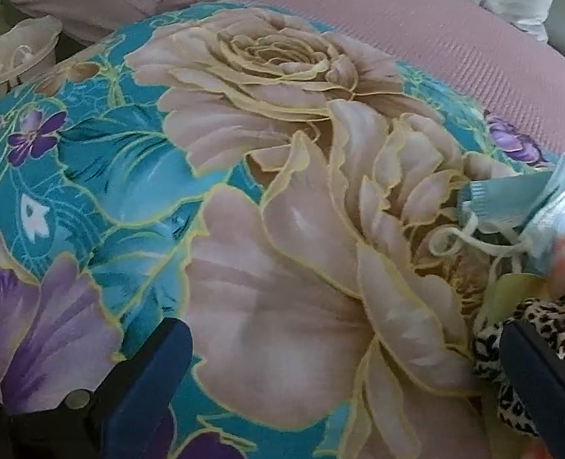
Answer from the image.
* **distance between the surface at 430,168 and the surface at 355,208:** 7 cm.
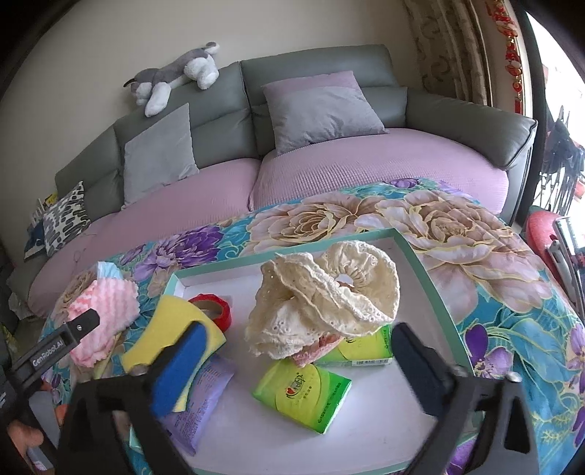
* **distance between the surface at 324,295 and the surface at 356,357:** 7 cm.
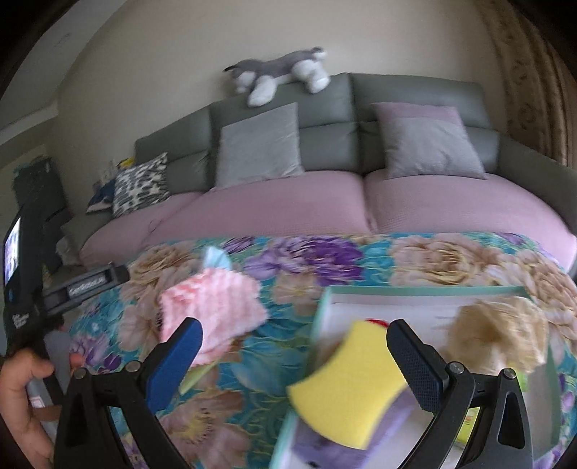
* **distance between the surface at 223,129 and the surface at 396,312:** 112 cm.
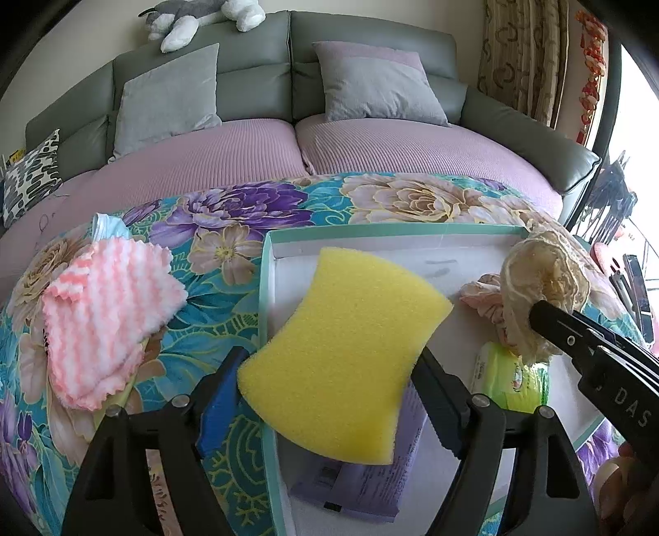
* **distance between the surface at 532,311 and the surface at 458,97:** 116 cm.
